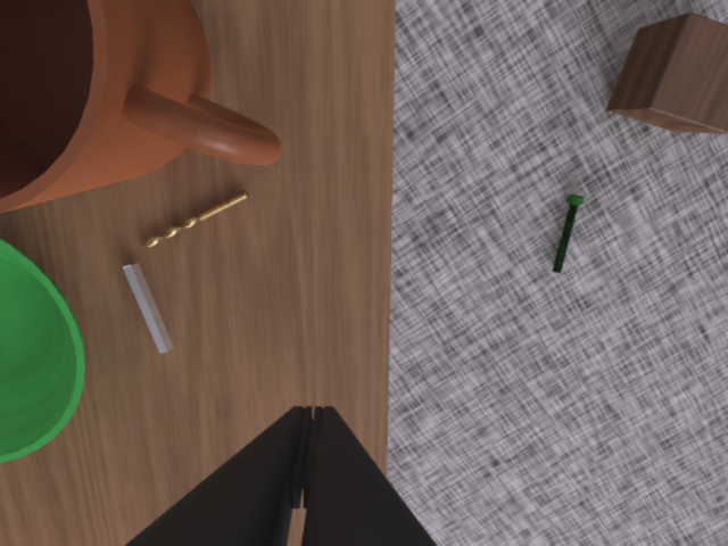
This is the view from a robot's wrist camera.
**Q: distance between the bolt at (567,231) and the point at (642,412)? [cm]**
10.3

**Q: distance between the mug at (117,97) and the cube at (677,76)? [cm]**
17.1

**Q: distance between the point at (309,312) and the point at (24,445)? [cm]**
12.9

